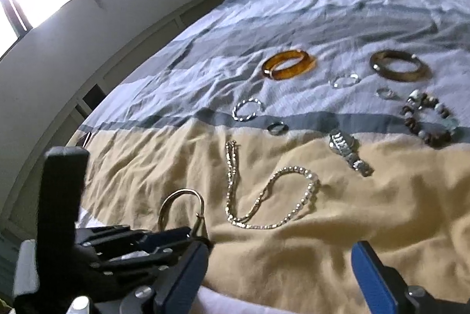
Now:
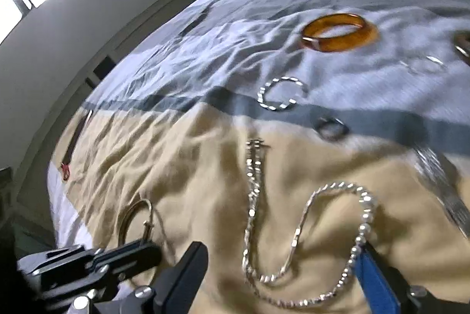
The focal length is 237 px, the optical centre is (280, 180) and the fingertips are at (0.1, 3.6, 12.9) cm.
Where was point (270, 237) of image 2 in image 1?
[241, 193]
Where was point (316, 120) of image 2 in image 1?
[268, 124]
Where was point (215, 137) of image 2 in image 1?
[204, 139]
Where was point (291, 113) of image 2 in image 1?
[253, 122]
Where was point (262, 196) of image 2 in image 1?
[236, 172]
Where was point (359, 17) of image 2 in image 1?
[304, 52]
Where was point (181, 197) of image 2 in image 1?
[182, 178]
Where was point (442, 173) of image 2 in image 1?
[345, 144]
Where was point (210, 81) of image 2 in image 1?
[198, 104]
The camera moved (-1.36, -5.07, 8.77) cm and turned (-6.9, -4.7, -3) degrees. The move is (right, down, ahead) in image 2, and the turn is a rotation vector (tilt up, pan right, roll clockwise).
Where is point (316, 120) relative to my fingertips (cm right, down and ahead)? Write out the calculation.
Same point in image 1: (268, 124)
Lens distortion: small
With the camera's turn undone = (268, 124) rotated by (6.9, 4.7, 3) degrees = (291, 93)
Shift in y = 93 - 120 = -27 px
Pixels from centre = 93 - 180 = -87 px
Depth = (focal length · move down - pixels from centre · move ahead) / shift = (237 · (-5.07) - (-87) · 8.77) / (-27) = (-1201.59 - (-762.99)) / (-27) = -438.6 / (-27) = 16.2 cm
Right of the camera = (x - centre x) · depth / focal length = (316 - 280) · 16.2 / 237 = 2.5 cm
Down from the camera = (y - centre y) · depth / focal length = (120 - 180) · 16.2 / 237 = -4.1 cm
From the fingertips = (right, down, depth) - fingertips = (2.5, -4.1, 16.2) - (0.1, 3.6, 12.9) = (2.4, -7.7, 3.3) cm
Is that point where the fingertips would close? no
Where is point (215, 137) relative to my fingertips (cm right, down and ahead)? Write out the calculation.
Same point in image 1: (204, 139)
Lens distortion: small
With the camera's turn undone = (204, 139) rotated by (6.9, 4.7, 3) degrees = (226, 107)
Shift in y = 107 - 137 = -30 px
Pixels from centre = 107 - 180 = -73 px
Depth = (focal length · move down - pixels from centre · move ahead) / shift = (237 · (-5.07) - (-73) · 8.77) / (-30) = (-1201.59 - (-640.21)) / (-30) = -561.38 / (-30) = 18.7 cm
Right of the camera ≈ -5.3 cm
Down from the camera ≈ -3.5 cm
From the fingertips = (right, down, depth) - fingertips = (-5.3, -3.5, 18.7) - (0.1, 3.6, 12.9) = (-5.4, -7.1, 5.8) cm
Is that point where the fingertips would close? no
